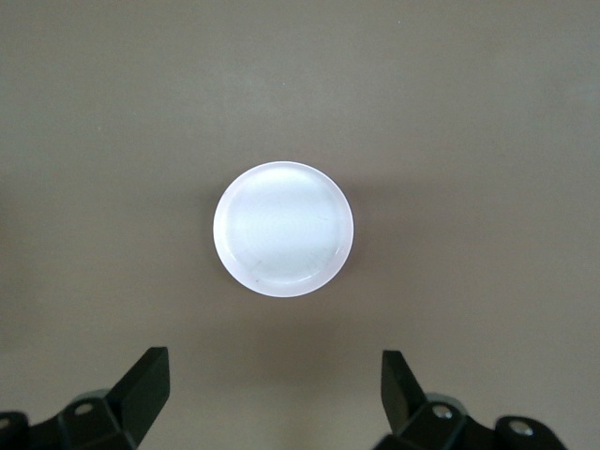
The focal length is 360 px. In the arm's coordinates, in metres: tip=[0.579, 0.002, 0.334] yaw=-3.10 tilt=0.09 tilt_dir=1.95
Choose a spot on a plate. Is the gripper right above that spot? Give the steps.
Plate: at (284, 225)
Spot straight below the gripper: (284, 220)
Gap right in the image ≈ 0.001 m
Gap up in the image ≈ -0.007 m
Image right, in the arm's axes = (cos(yaw), sin(yaw)) = (cos(-3.10), sin(-3.10)) = (-0.999, -0.042)
Image up, in the arm's axes = (-sin(yaw), cos(yaw)) = (0.042, -0.999)
Move = gap right * image right + gap up * image up = 0.001 * (-0.999, -0.042) + (-0.007) * (0.042, -0.999) = (-0.001, 0.007) m
Goal = tip + move = (0.579, 0.002) + (-0.001, 0.007) = (0.578, 0.009) m
Length of the move = sqrt((-0.001)^2 + 0.007^2) = 0.007 m
Lined up (within 0.02 m)? 0.007 < 0.02, so yes
